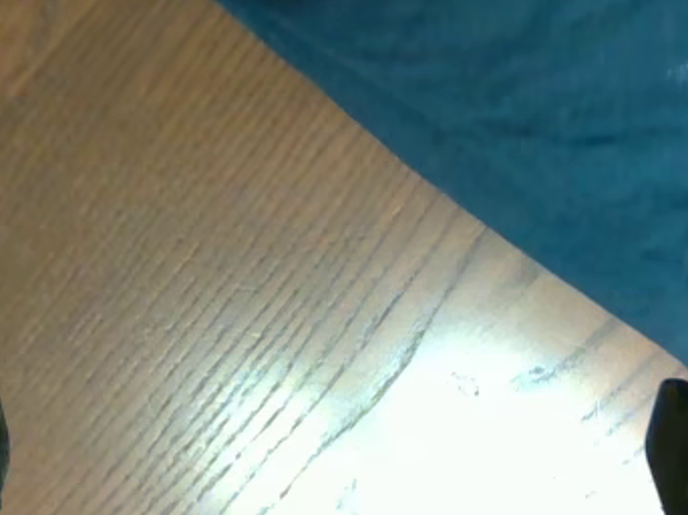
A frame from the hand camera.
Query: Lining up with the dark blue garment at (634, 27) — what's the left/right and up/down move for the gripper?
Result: 10.0 cm to the right, 3.4 cm up
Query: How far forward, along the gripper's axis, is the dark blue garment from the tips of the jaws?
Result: 14.3 cm
